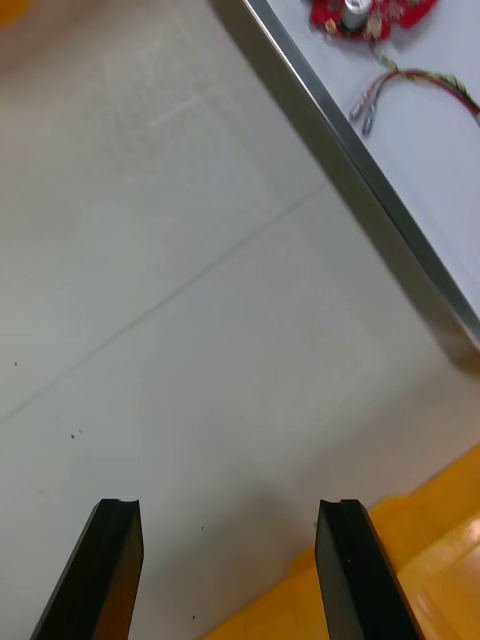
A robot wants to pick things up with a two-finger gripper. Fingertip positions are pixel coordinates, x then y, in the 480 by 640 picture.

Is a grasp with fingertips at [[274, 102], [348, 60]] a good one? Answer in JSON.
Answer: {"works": false, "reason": "off_balance"}

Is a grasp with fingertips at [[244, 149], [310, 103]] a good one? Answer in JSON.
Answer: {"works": false, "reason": "finger_hits_object"}

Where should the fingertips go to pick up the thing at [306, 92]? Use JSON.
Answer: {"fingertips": [[326, 166], [371, 133]]}

